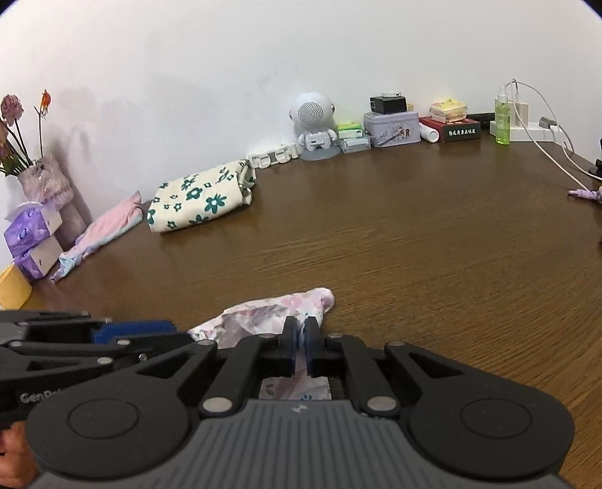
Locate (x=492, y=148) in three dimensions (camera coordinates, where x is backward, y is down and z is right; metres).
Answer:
(-0.427, -0.208, 0.375)

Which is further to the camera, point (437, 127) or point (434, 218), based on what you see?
point (437, 127)

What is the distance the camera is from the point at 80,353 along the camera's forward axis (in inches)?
3.40

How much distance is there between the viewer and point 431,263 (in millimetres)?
237

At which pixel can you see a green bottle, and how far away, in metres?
(502,120), 0.408 metres

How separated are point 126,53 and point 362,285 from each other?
66.9cm

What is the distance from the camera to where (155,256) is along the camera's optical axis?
368mm

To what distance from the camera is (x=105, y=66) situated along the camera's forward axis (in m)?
0.416

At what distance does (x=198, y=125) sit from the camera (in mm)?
539

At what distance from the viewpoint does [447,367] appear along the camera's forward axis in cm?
7.2

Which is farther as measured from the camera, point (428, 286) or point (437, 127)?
point (437, 127)

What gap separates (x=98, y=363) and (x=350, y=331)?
168mm

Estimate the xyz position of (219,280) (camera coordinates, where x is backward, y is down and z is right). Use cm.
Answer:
(-28.8, 2.8, -8.6)

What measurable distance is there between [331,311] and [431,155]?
1.218ft

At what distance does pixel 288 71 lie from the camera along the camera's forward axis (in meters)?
0.489

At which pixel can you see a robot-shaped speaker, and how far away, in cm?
(314,124), 49.7 cm

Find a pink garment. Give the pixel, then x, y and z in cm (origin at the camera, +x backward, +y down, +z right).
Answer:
(105, 230), at (-47.5, -4.9, -40.0)

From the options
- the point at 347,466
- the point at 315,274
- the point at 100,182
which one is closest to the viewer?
the point at 347,466

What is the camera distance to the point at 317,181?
0.436 metres

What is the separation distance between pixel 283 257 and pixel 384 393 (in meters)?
0.242
